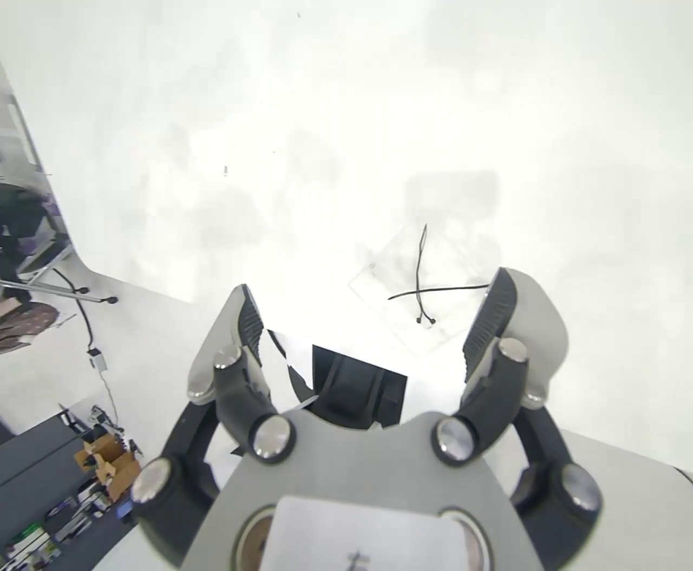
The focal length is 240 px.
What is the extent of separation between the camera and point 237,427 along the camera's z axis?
0.06 meters

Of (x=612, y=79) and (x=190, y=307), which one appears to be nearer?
(x=612, y=79)

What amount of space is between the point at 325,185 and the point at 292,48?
0.12 meters

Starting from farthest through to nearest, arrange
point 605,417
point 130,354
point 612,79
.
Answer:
point 130,354 → point 605,417 → point 612,79

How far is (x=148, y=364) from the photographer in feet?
7.27

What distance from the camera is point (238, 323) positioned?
9.6cm

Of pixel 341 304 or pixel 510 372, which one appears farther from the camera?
pixel 341 304

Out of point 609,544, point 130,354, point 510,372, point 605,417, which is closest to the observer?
point 510,372

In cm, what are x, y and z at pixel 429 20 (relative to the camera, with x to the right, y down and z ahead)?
(4.3, -17.1, 16.7)

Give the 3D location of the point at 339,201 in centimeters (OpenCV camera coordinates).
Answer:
(-2.8, -6.5, 23.9)

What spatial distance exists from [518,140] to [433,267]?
4.46 inches

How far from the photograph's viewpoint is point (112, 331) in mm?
2297

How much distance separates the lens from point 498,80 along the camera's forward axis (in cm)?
16.3

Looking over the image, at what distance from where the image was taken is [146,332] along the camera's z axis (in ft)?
6.68

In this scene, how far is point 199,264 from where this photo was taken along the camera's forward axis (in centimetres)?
35.7

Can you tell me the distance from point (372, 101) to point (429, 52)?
5.0 cm

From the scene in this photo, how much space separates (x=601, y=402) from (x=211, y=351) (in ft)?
0.93

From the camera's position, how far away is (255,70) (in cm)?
22.9

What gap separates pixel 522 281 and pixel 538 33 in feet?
0.55

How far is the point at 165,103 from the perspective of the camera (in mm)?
286

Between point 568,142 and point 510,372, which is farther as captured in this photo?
point 568,142

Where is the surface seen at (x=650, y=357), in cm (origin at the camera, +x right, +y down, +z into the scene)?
(20.7, 6.6, 17.6)

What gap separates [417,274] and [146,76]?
389 mm
